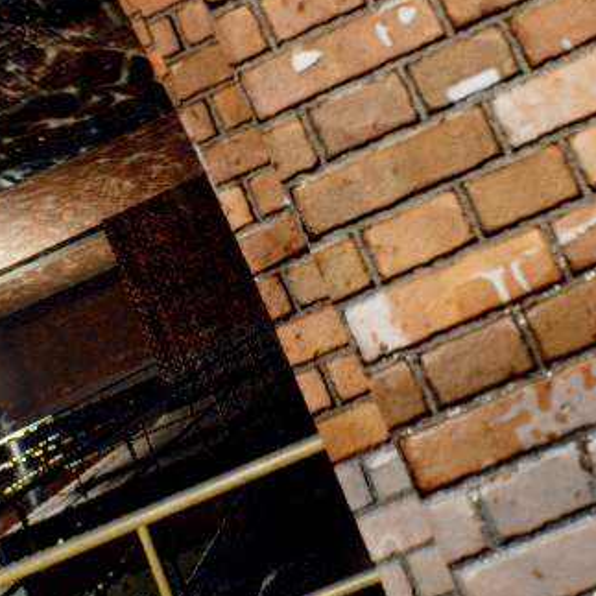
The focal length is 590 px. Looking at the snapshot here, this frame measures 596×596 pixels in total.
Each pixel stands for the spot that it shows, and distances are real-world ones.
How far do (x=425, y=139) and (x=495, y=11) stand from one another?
21 cm

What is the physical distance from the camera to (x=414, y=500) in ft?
3.74

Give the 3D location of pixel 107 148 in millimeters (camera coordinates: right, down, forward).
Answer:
(-2867, -2303, 8871)

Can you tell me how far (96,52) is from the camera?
5.72m

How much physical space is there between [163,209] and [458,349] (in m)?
11.5

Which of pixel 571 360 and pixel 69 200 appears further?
pixel 69 200

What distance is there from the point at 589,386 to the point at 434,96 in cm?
44

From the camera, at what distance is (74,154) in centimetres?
730

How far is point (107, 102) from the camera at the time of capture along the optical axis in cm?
657

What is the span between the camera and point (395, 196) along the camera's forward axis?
81cm

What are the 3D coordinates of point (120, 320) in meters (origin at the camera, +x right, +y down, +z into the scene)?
(-6.52, 0.63, 22.87)

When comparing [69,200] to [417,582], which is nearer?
[417,582]

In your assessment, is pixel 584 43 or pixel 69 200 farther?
pixel 69 200

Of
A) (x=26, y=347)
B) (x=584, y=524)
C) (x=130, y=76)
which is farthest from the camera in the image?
(x=26, y=347)

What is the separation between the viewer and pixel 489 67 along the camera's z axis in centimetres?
77

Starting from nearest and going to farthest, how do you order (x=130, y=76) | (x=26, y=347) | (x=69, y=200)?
(x=130, y=76) < (x=69, y=200) < (x=26, y=347)

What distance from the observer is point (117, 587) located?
1016 centimetres

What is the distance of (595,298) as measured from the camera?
78 cm

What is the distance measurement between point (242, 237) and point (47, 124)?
20.9ft

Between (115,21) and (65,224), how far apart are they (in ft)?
23.2

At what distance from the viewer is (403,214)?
812mm

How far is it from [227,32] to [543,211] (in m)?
0.52

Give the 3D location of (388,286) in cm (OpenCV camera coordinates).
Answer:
(13, -2, 83)
